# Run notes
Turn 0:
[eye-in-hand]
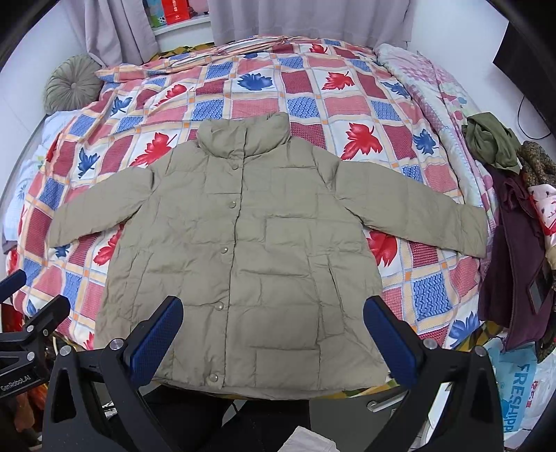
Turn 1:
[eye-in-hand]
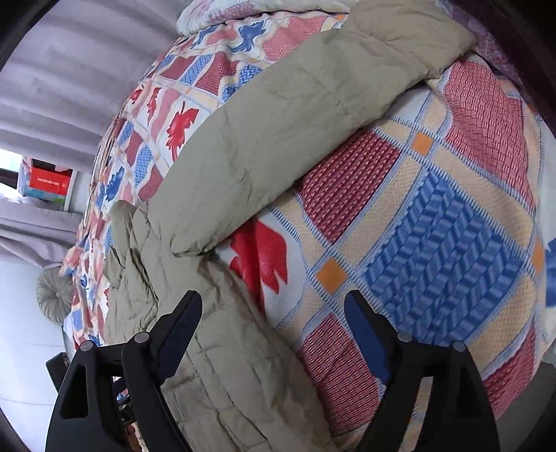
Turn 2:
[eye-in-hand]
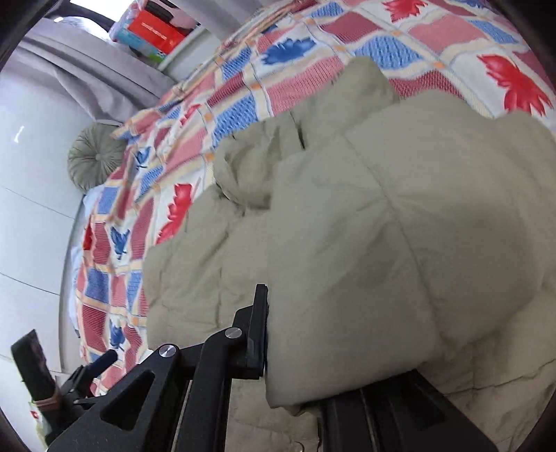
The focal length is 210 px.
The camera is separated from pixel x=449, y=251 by six centimetres.
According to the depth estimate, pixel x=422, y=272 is seven centimetres from the camera.
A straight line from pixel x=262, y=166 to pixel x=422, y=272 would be eighteen centimetres long.
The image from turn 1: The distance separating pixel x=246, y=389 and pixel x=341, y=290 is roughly twelve centimetres.
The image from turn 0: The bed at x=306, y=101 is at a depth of fifty-seven centimetres.
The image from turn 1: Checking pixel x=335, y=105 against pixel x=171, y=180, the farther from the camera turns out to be pixel x=171, y=180.
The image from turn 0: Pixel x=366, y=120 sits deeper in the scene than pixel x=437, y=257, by thirteen centimetres.
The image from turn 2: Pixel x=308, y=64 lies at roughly twenty-seven centimetres from the camera.
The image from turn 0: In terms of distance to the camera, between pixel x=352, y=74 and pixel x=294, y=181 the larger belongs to pixel x=352, y=74.
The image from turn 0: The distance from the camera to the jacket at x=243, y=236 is forty centimetres.
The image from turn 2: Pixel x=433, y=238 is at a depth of six centimetres.
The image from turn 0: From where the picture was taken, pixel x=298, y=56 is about sixty-three centimetres away.
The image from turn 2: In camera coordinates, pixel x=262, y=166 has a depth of twenty-one centimetres.
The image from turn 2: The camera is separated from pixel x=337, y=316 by six centimetres.
